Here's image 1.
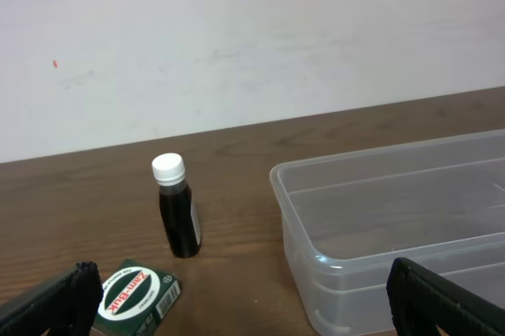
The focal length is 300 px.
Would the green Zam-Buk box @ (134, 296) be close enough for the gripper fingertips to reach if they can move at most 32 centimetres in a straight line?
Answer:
Yes.
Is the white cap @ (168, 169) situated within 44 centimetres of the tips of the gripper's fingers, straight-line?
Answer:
Yes.
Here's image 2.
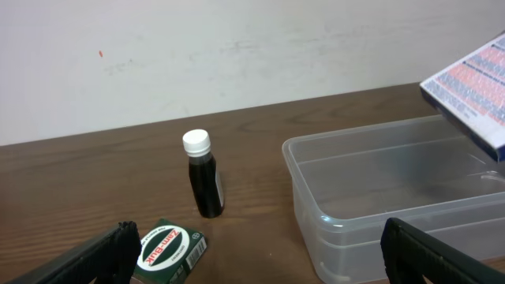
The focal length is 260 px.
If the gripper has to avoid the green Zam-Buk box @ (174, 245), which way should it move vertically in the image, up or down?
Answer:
up
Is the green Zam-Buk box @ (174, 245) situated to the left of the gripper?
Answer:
Yes.
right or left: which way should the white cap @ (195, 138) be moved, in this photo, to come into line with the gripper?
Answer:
right
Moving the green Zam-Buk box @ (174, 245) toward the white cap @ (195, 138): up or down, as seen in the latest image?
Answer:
up
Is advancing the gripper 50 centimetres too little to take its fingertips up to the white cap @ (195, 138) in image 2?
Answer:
No.
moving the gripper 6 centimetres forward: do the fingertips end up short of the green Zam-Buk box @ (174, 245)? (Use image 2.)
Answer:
Yes.
